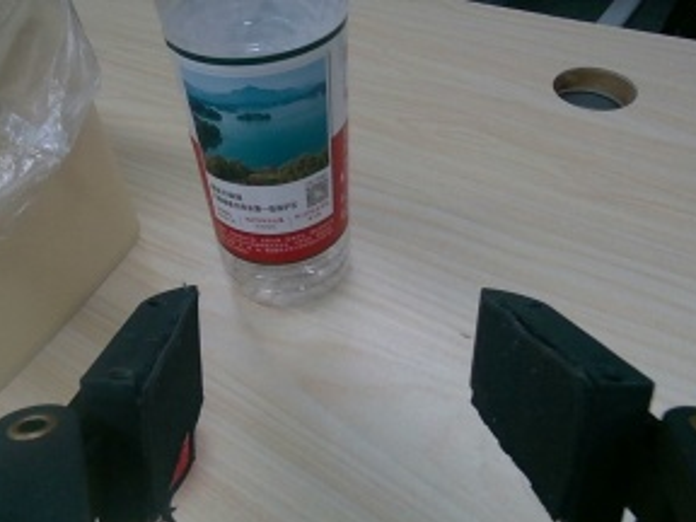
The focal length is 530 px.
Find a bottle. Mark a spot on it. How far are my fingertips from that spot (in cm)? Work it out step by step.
Where the fingertips would meet: at (333, 320), depth ≈ 11.2 cm
Bottle: at (259, 49), depth ≈ 15.3 cm
Ahead = object depth - fingertip depth = 15.3 - 11.2 = 4.1 cm
Right of the fingertips ≈ -1.8 cm
Down from the fingertips ≈ -7.6 cm
Total distance = √(ahead² + right² + down²) = √(4.1² + (-1.8)² + (-7.6)²) = 8.8 cm
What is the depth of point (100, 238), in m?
0.260
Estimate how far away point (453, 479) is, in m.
0.199
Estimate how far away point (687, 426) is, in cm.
6.4
